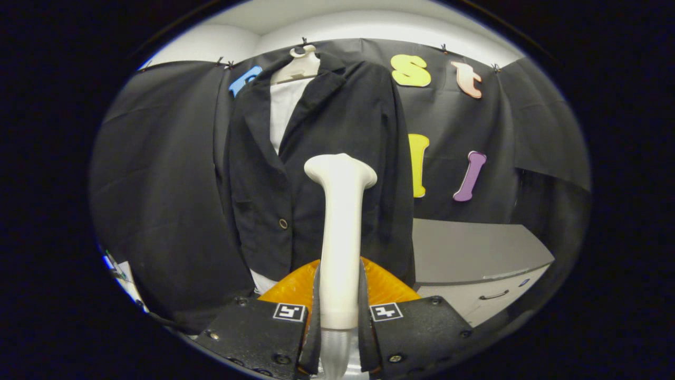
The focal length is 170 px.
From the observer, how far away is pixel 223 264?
81.3 cm

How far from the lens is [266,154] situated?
292 mm

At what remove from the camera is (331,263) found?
106 millimetres

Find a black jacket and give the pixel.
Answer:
(299, 190)

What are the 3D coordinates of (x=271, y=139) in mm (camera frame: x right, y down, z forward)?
(-146, -125, 311)

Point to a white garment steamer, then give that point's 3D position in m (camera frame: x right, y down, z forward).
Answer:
(341, 232), at (0.000, 0.033, 0.120)

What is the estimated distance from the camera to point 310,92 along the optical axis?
26.0 cm

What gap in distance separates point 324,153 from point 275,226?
0.201m

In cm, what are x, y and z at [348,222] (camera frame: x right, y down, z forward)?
(0.4, 2.6, 12.5)

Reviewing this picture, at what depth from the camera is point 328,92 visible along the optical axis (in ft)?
0.846

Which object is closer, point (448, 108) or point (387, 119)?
point (387, 119)

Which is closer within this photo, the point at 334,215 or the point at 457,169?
the point at 334,215

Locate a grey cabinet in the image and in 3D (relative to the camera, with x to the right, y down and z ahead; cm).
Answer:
[474,253], at (31.9, 16.8, 28.7)

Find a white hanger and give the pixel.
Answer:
[298, 66]

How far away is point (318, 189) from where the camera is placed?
1.023 feet

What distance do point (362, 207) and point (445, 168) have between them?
1.831 feet

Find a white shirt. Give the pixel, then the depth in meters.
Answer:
(282, 113), 0.298 meters

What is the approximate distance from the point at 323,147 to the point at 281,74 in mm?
263

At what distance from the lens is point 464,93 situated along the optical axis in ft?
1.615

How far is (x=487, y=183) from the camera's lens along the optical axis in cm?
61.6

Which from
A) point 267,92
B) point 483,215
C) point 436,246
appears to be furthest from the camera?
point 483,215

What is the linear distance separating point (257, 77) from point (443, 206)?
2.928 ft
